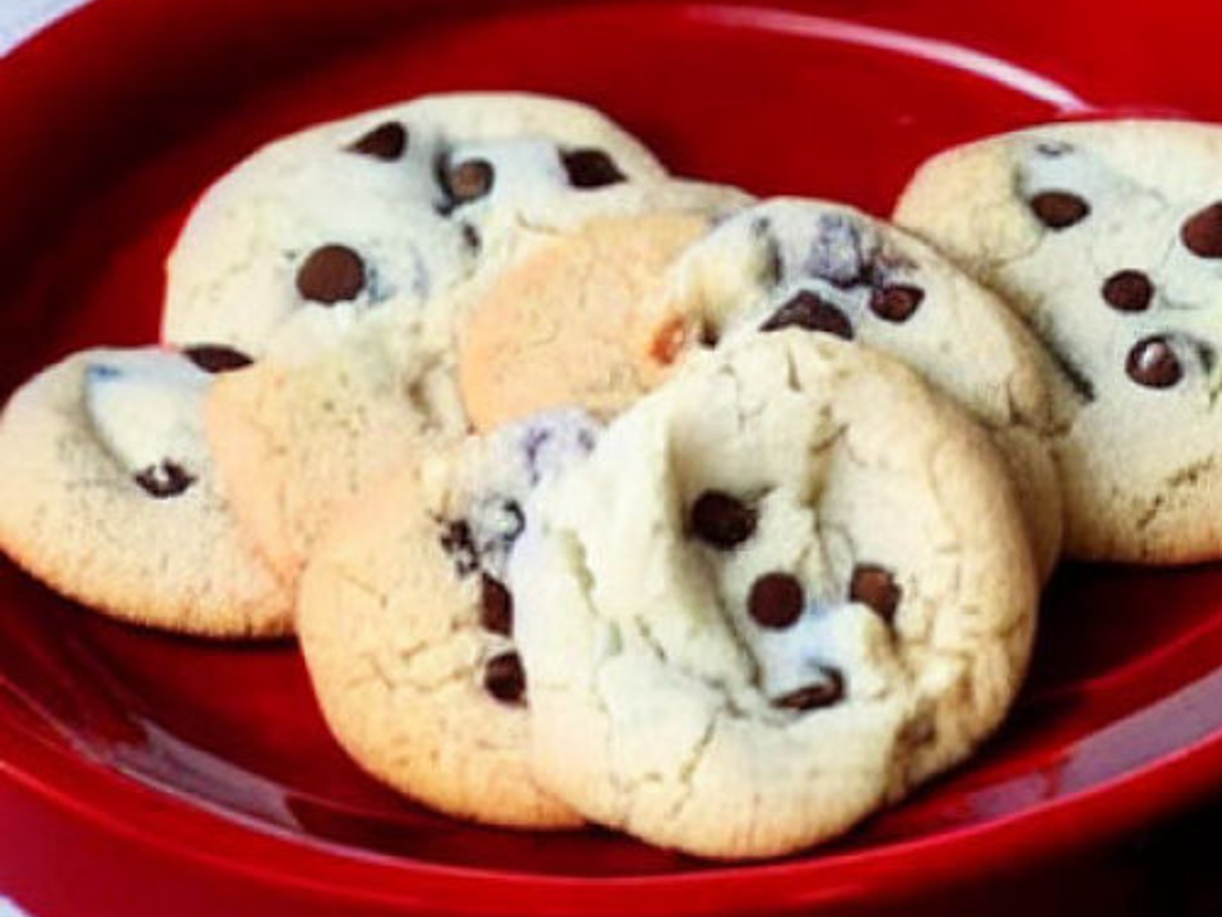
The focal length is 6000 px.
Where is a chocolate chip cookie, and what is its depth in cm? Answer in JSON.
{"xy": [771, 598], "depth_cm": 62.9}
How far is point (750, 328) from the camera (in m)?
0.650
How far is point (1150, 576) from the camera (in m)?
0.660
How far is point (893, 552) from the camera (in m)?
0.632
